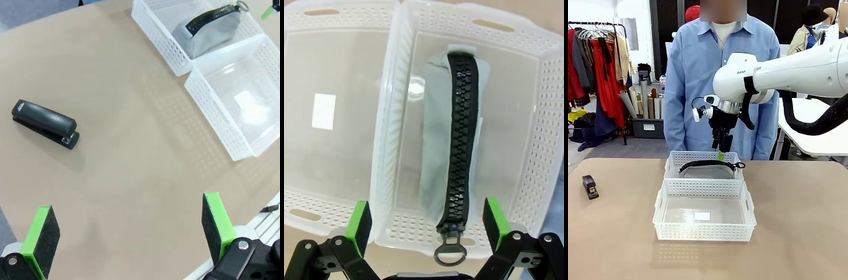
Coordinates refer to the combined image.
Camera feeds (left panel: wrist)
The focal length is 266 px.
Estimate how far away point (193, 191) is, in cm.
46.5
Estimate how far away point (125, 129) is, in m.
0.49
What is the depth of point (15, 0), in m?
1.73
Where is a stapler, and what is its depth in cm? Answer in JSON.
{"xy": [45, 123], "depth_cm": 40.6}
